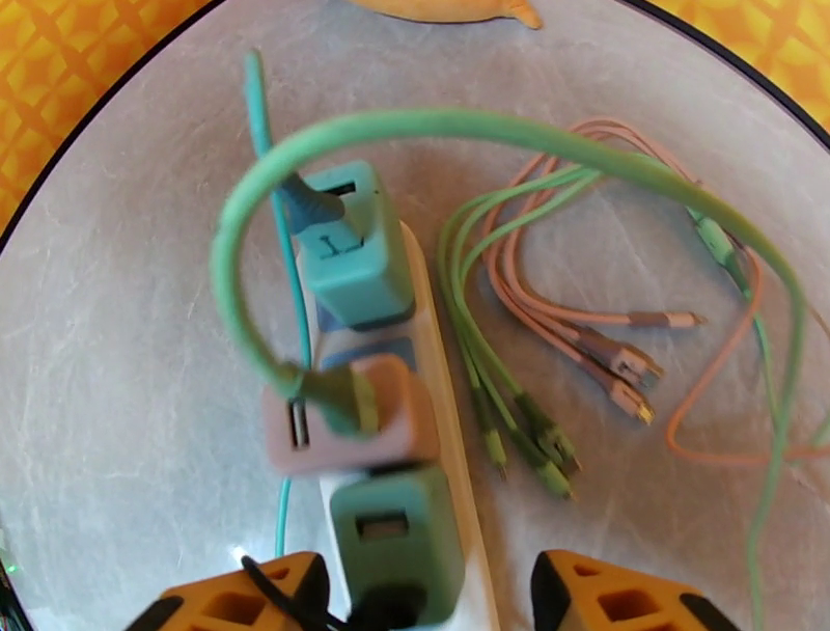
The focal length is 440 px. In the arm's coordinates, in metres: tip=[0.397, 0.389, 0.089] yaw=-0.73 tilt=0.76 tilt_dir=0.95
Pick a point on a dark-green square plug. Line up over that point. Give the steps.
Dark-green square plug: at (394, 541)
Where the gripper would land: (439, 553)
Error right in the image ≈ -0.010 m
Error up in the image ≈ 0.003 m
Image right, in the arm's axes = (cos(yaw), sin(yaw)) = (cos(-0.73), sin(-0.73)) = (0.745, -0.667)
Image up, in the arm's axes = (-sin(yaw), cos(yaw)) = (0.667, 0.745)
Move = error right × image right + error up × image up = -0.010 × (0.745, -0.667) + 0.003 × (0.667, 0.745) = (-0.005, 0.009) m
Goal = tip + move = (0.397, 0.389) + (-0.005, 0.009) = (0.392, 0.398) m
Distance to move = √((-0.005)² + 0.009²) = 0.010 m
Lined up already (within 0.02 m)? 0.010 < 0.02, so yes
